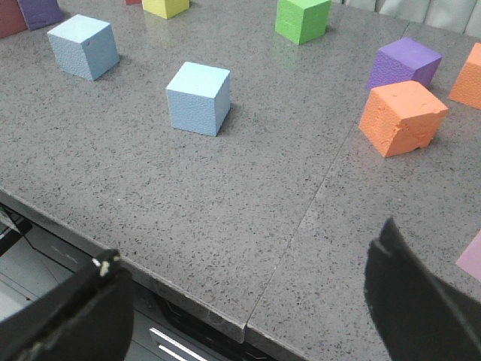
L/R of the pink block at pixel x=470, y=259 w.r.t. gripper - Right.
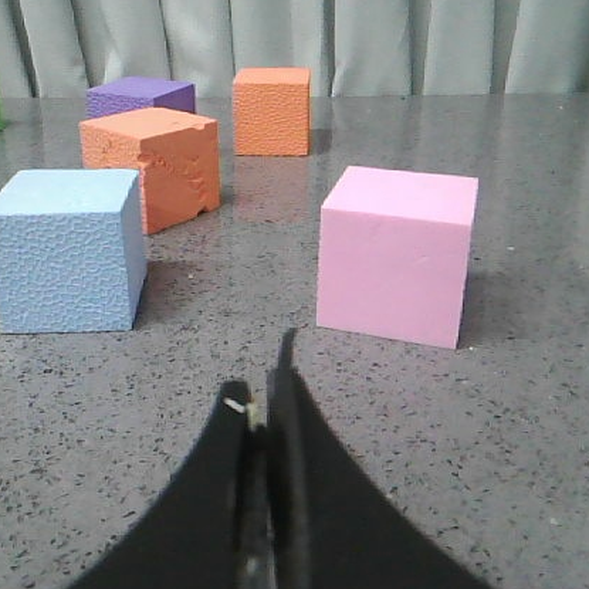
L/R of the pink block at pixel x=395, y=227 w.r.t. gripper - Right.
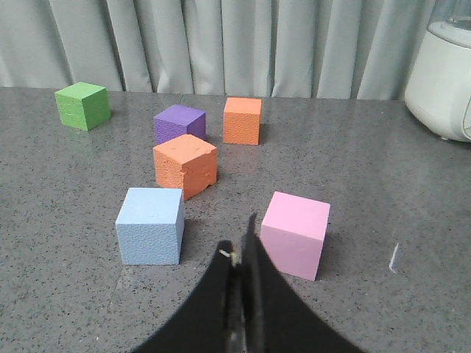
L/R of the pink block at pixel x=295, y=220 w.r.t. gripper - Right.
